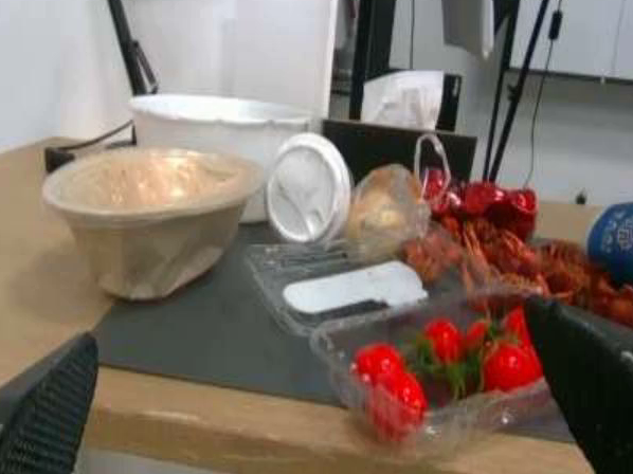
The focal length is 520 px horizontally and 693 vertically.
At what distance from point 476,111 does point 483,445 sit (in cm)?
261.7

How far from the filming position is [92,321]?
0.34 metres

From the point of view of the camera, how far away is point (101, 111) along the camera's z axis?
2.827 ft

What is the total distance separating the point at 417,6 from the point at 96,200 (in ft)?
8.08

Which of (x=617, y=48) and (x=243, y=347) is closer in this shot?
(x=243, y=347)

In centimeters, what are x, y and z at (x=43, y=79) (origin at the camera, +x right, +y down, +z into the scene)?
(-46.4, -20.2, 85.2)

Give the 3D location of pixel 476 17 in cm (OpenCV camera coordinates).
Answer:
(38.3, -39.3, 131.1)

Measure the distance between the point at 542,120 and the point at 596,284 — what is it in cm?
270.1

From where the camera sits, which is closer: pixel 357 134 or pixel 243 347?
pixel 243 347

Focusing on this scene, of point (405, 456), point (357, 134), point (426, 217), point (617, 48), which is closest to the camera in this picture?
point (405, 456)

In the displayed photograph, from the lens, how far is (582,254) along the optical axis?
50.4cm

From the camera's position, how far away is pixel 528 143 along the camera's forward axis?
294.1cm

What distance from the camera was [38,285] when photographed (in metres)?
0.37

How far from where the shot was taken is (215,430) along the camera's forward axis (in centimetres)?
25.8

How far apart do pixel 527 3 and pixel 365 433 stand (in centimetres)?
254.7

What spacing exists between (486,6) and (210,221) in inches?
41.80

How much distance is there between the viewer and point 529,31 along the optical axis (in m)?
2.51

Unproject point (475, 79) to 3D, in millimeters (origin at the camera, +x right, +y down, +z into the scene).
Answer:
(788, -579, 2698)

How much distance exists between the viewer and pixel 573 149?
2.94 metres

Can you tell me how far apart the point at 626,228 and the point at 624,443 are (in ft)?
1.55

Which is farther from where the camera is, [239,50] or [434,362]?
[239,50]

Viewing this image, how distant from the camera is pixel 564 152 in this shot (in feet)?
9.67

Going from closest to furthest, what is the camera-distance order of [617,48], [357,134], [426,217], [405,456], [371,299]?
[405,456], [371,299], [426,217], [357,134], [617,48]
